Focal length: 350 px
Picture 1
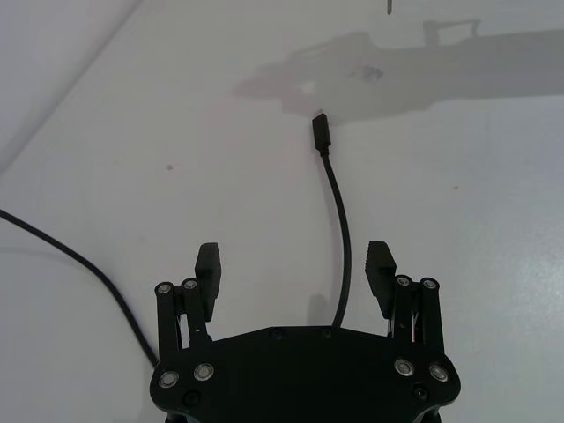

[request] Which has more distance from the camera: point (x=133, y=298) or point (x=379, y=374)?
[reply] point (x=133, y=298)
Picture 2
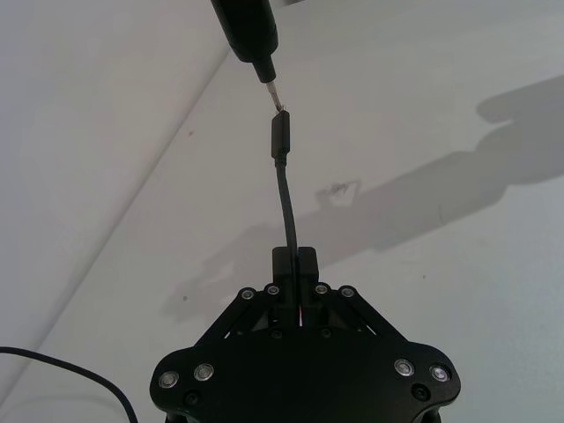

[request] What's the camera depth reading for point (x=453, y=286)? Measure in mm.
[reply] 252 mm
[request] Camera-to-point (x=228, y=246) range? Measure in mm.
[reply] 345 mm
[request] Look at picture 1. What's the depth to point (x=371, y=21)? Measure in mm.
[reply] 330 mm
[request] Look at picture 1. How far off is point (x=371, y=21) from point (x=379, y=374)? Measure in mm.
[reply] 332 mm
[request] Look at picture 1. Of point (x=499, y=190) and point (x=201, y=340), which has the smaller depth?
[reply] point (x=201, y=340)
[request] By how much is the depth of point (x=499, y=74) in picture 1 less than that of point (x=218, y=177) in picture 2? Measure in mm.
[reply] 145 mm
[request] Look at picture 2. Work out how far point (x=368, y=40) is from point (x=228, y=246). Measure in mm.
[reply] 433 mm
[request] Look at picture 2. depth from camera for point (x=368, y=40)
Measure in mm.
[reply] 567 mm
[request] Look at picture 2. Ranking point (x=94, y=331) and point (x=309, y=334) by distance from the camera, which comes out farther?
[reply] point (x=94, y=331)
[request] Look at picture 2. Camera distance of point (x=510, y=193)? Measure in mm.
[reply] 293 mm
